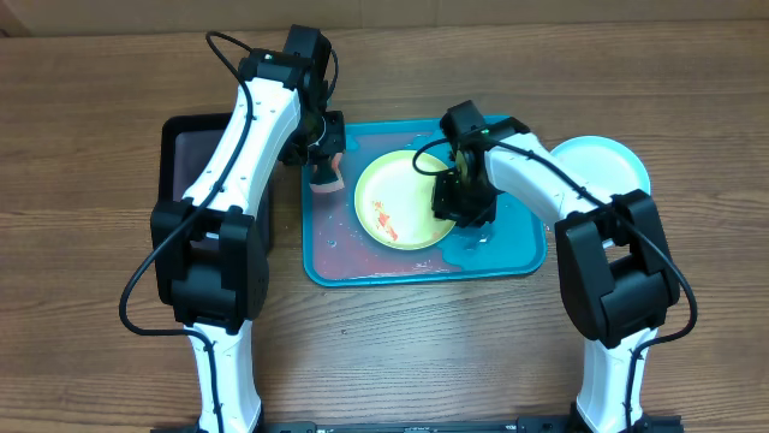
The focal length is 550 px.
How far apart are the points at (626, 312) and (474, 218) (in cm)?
35.4
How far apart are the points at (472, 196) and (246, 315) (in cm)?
40.0
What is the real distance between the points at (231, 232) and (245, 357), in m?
0.202
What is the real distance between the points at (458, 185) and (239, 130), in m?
0.363
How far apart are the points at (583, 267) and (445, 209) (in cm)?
35.4
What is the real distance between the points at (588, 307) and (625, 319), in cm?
3.7
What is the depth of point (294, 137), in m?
0.739
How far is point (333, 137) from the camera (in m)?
0.787
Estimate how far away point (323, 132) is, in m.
0.767
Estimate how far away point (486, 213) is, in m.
0.849
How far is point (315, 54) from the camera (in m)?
0.710
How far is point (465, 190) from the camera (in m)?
0.797
